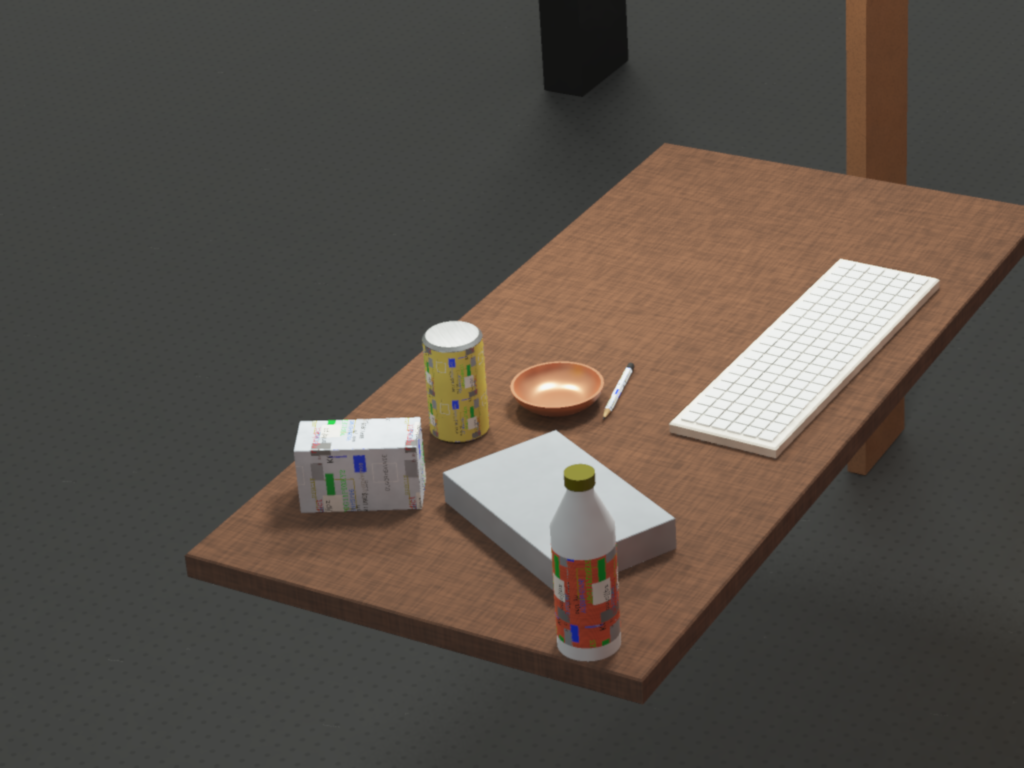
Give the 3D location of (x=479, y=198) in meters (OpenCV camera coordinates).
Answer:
(-0.064, -0.364, 5.380)

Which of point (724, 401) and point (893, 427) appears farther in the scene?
point (893, 427)

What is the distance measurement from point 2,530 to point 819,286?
1.697 meters

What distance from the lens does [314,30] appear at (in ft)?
20.344

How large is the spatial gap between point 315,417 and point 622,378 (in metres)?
1.630

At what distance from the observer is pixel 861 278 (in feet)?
10.698

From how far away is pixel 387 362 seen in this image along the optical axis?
482.1cm

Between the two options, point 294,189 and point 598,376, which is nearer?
point 598,376

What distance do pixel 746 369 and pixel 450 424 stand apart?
0.348 metres

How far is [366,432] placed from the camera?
2897 millimetres

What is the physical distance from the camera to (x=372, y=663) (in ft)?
13.203

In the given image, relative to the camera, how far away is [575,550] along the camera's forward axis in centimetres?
258.1

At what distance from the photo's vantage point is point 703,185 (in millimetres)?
3550

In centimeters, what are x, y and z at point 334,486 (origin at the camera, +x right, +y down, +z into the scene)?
(-18.7, 10.8, 289.2)

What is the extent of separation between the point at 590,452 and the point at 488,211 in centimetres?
238.3

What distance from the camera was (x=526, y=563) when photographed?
2.786 m

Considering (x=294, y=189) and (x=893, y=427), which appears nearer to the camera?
(x=893, y=427)
